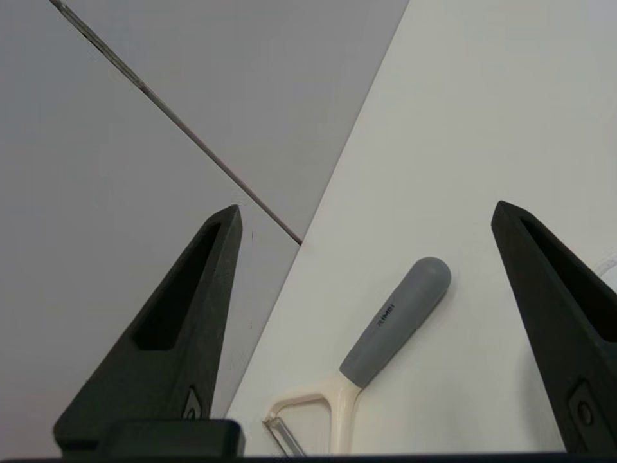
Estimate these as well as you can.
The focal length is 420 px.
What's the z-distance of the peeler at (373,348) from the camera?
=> 9.2 in
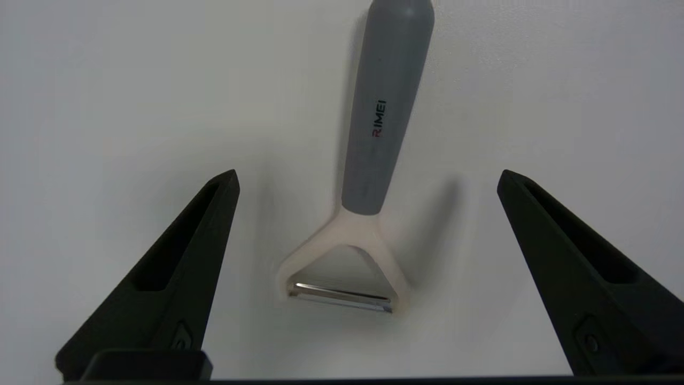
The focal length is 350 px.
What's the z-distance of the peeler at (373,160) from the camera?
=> 5.2 in
